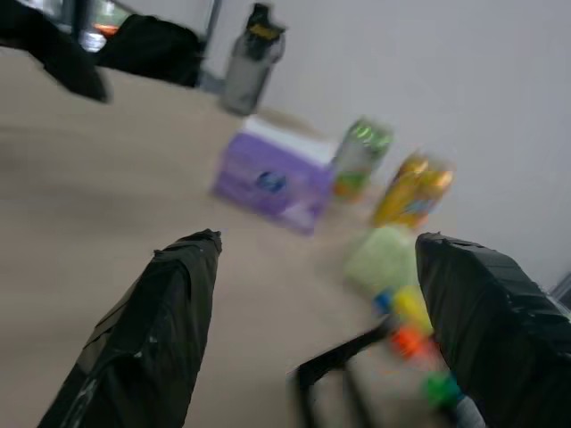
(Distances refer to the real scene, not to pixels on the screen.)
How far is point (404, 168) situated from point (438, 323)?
0.359 m

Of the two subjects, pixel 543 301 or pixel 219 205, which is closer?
pixel 543 301

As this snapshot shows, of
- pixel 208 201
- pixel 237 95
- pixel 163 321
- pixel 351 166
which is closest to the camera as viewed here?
pixel 163 321

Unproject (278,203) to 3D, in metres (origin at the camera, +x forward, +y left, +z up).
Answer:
(0.358, 0.003, 0.012)

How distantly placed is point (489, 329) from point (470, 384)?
15 millimetres

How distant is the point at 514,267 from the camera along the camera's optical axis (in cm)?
7.2

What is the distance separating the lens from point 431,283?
0.090 m

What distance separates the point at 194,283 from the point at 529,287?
66mm

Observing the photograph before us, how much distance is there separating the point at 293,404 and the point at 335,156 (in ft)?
1.063

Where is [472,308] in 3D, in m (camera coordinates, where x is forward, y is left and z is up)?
(0.070, -0.038, -0.019)

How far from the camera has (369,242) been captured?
1.142 feet

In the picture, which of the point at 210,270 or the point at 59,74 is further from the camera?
the point at 59,74

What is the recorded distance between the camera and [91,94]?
0.235 metres

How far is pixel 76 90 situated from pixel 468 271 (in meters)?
0.259

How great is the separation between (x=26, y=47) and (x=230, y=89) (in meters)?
0.447

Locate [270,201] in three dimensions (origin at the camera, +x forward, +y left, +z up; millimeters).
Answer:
(357, 11, 14)

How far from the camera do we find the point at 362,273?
0.322m

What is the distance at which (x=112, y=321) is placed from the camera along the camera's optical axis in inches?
2.39

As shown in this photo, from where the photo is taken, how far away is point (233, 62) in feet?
2.093

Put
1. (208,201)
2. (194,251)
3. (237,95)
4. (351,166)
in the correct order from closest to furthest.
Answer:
(194,251) → (208,201) → (351,166) → (237,95)

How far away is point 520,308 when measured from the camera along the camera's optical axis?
0.199ft

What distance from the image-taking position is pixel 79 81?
233 millimetres

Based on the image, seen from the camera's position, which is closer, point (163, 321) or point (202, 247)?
point (163, 321)
